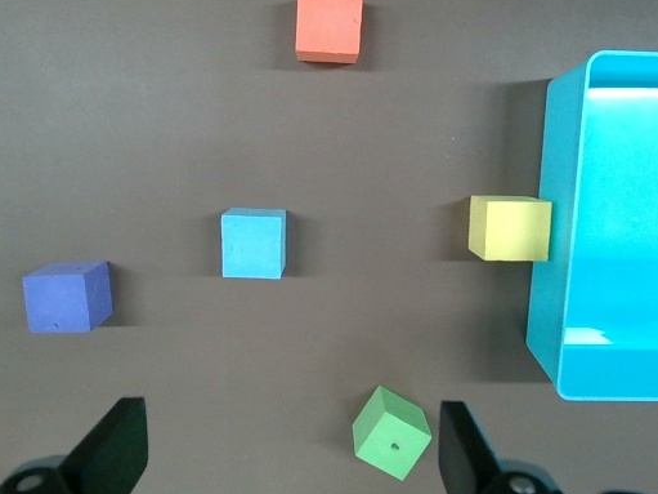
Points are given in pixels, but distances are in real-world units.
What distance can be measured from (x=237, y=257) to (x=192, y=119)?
0.157m

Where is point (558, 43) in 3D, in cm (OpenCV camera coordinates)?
(24.0, -21.3, 51.1)

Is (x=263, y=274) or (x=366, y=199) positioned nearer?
(x=263, y=274)

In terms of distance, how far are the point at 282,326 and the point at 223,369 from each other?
3.40 inches

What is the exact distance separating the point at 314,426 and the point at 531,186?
37.0 cm

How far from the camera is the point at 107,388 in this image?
583 millimetres

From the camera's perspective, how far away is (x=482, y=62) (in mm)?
514

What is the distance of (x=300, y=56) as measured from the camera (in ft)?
1.587

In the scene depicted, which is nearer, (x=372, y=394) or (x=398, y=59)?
(x=398, y=59)

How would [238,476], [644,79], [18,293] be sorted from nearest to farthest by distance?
[644,79] → [18,293] → [238,476]

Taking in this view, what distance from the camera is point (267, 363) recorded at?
1.902 feet

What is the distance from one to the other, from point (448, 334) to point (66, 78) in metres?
0.500

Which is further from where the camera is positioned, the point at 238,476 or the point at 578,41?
the point at 238,476

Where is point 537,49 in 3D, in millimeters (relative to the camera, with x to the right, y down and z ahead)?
(219, -207, 512)

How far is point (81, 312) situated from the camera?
0.504m

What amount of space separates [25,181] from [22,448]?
0.319m

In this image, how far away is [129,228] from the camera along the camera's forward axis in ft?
1.790

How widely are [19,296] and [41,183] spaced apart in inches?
5.17

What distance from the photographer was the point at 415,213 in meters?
0.546

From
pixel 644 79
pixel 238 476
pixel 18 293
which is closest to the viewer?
pixel 644 79

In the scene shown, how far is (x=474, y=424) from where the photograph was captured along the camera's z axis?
13.1 centimetres

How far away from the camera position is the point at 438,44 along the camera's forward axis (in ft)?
1.674

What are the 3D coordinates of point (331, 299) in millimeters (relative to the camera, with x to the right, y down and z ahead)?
(3, 59, 565)
